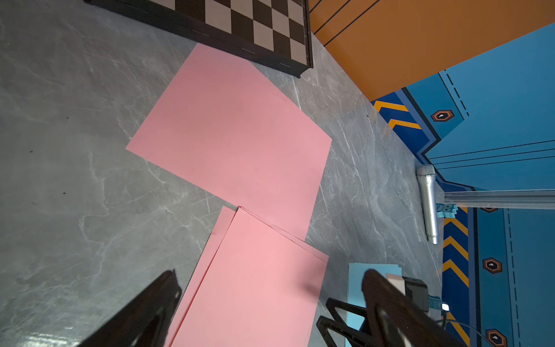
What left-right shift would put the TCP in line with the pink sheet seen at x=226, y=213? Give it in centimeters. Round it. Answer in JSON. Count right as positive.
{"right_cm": -6}

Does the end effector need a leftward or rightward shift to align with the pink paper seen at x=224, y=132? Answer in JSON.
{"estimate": "left"}

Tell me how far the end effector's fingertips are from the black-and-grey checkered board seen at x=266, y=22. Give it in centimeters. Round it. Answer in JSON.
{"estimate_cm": 34}

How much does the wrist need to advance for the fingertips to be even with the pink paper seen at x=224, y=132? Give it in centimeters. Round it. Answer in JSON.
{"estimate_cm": 22}

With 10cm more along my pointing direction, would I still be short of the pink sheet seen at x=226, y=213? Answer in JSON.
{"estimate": true}

